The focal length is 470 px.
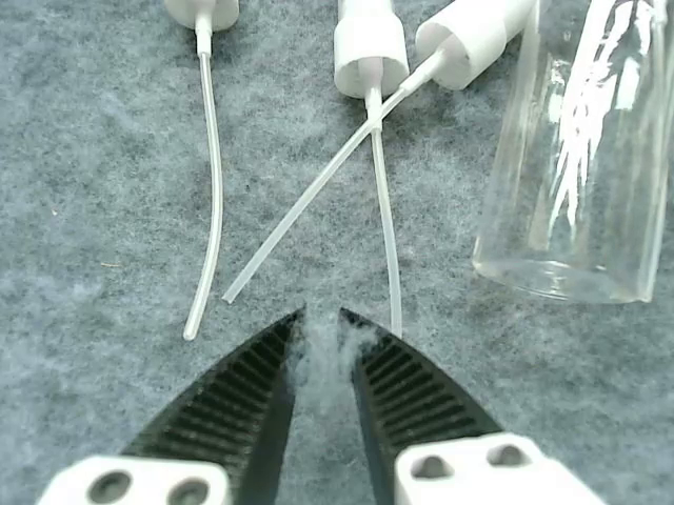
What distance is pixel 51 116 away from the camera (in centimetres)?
16.4

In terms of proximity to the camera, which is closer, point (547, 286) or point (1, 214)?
point (547, 286)

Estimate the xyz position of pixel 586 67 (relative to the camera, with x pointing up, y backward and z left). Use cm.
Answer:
(5.0, -13.1, -6.9)

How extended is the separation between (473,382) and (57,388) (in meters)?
0.126

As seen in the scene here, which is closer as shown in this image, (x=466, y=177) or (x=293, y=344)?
(x=293, y=344)

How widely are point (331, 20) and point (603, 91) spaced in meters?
0.091

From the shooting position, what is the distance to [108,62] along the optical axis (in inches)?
6.59

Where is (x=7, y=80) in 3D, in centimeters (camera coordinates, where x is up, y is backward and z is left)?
(6.0, -16.8, 11.7)

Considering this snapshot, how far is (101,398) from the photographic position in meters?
0.144

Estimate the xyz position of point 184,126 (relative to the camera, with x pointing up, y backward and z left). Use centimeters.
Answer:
(4.2, -16.1, 5.1)

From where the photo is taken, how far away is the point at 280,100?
0.162m

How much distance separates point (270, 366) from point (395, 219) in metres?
0.066

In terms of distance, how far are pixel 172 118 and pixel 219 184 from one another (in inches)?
1.16

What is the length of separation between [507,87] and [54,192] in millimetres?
154

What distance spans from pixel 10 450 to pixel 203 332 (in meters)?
0.067

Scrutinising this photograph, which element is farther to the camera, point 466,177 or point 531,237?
point 466,177

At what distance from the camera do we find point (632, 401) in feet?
0.456

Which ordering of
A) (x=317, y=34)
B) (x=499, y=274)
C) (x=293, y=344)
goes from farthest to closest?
(x=317, y=34), (x=499, y=274), (x=293, y=344)

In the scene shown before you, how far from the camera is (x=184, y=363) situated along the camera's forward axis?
0.476 feet

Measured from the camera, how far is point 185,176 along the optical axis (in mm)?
157

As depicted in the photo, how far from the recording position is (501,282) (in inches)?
5.71

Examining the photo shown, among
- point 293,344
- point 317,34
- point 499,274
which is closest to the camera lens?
point 293,344

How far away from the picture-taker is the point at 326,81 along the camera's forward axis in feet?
0.533
